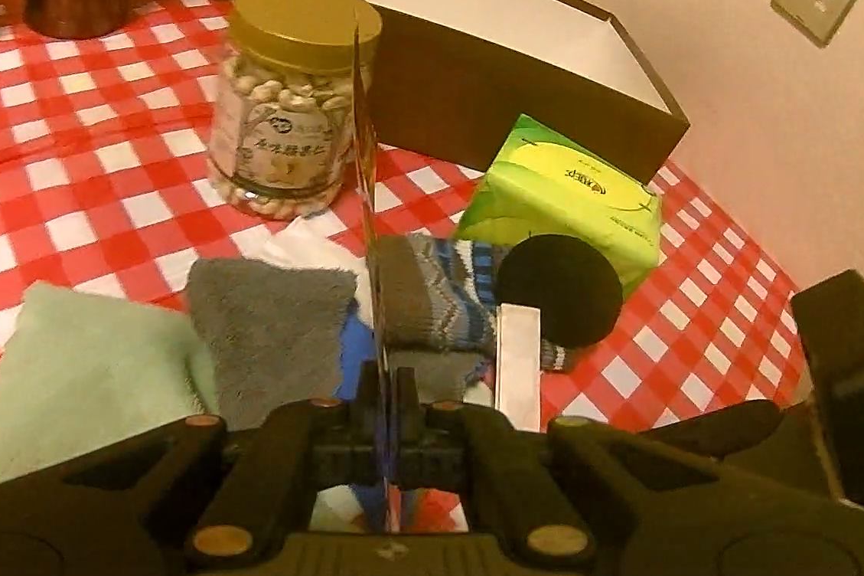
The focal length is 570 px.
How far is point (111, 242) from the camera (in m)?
0.323
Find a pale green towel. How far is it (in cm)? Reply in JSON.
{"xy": [92, 374], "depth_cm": 22.0}
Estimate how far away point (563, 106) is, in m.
0.446
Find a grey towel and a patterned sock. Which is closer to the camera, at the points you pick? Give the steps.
Grey towel: pixel (267, 325), depth ≈ 23.3 cm
Patterned sock: pixel (437, 283), depth ≈ 33.7 cm
Compare the depths: 23.3 < 33.7
Answer: grey towel
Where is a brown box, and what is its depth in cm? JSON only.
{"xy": [480, 45], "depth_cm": 41.1}
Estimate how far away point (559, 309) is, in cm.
35.2
